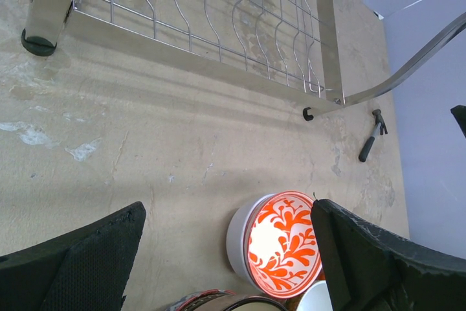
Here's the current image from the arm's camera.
Query: Is the gap between the fingertips and the orange-patterned bowl located at (284, 262) smaller than 9.9 centimetres? Yes or no?
Result: no
Query: How far ahead of the fingertips is the white bowl located at (236, 241), measured along the gripper's pointing direction? Measure in cm. Reply in plain English.
Result: That'd be 5.0 centimetres.
